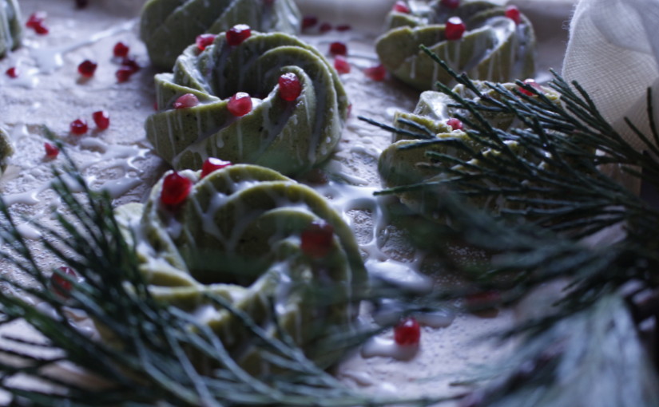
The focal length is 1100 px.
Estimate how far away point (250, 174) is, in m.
0.378
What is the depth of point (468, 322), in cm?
37.9
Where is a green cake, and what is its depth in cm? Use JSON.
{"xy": [248, 255], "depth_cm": 37.0}
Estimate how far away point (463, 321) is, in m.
0.380
